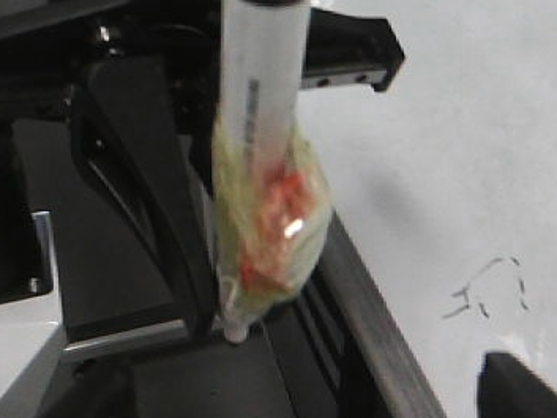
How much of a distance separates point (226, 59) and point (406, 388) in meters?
0.21

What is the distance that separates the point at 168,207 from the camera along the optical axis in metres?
0.19

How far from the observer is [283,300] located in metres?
0.17

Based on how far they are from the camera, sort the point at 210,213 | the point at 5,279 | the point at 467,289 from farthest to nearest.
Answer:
the point at 5,279 > the point at 467,289 > the point at 210,213

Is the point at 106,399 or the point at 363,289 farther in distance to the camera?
the point at 363,289

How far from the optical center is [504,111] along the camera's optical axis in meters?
0.35

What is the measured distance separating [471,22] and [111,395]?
1.109 ft

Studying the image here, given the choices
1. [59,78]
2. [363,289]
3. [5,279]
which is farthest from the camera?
[5,279]

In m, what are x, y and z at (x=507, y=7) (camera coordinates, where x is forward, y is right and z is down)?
(0.379, 0.114, -0.100)

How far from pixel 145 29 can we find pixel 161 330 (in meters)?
1.20

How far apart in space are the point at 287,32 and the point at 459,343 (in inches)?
8.51

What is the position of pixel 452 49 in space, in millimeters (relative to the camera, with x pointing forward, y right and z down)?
(394, 90, -82)

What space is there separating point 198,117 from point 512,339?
0.16 m

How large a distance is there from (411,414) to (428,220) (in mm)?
93

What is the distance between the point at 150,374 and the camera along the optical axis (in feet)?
4.26

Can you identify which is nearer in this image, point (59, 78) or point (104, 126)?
point (104, 126)

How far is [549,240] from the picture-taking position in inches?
12.03

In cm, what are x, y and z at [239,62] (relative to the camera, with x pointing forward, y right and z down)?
(13.4, -0.7, -2.5)

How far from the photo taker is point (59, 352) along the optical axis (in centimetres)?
51.9

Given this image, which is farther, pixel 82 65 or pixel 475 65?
pixel 475 65

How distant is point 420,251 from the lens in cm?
35.1

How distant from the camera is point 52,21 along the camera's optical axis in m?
0.20

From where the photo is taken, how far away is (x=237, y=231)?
160mm
